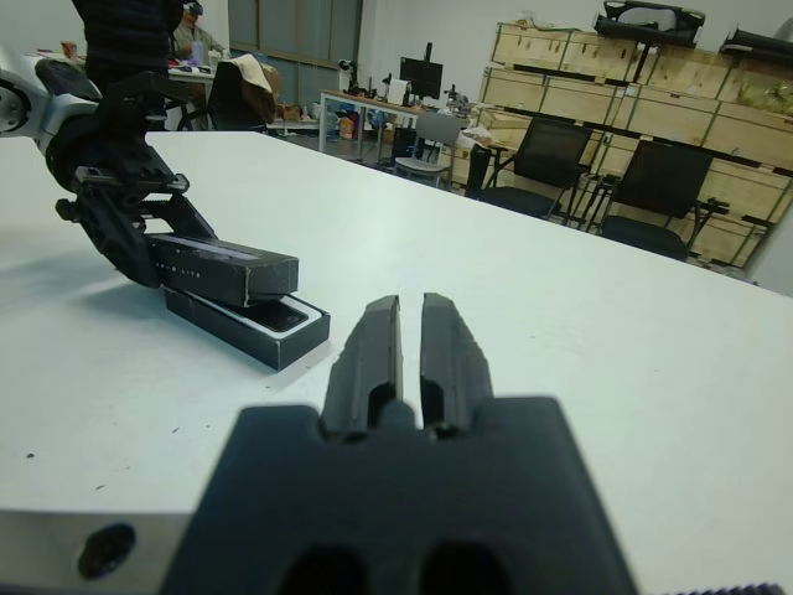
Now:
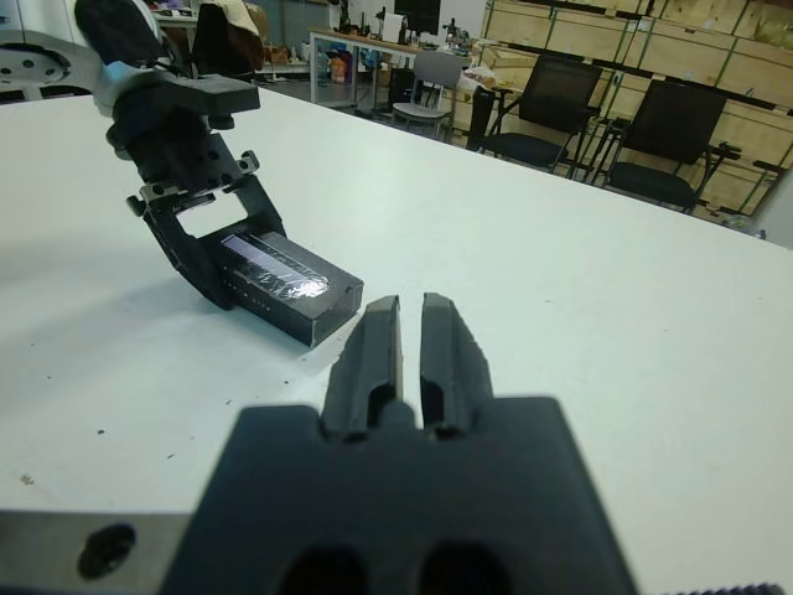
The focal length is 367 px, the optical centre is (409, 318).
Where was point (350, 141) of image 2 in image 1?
[349, 185]
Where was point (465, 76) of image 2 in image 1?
[463, 135]
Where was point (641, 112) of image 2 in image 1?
[630, 169]
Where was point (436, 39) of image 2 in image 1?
[438, 102]
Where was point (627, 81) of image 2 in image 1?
[616, 141]
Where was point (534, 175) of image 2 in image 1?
[527, 221]
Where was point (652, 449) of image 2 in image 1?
[650, 493]
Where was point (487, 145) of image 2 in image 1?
[483, 197]
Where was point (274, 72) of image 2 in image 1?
[286, 128]
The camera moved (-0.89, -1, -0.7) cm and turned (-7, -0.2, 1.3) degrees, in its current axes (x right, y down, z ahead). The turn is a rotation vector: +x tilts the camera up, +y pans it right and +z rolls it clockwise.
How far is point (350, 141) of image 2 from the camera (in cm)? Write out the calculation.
In image 1: (349, 185)
Lens distortion: small
Without the rotation = (349, 185) rotated by (7, 0.2, -1.3) degrees = (343, 133)
Parallax in y = 133 − 141 = -8 px, too small to triangulate
Depth ≈ 62.3 cm
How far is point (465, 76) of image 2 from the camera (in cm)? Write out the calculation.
In image 1: (463, 135)
Lens distortion: small
Without the rotation = (463, 135) rotated by (7, 0.2, -1.3) degrees = (463, 74)
Parallax in x = 463 − 465 = -2 px, too small to triangulate
Depth ≈ 277.5 cm
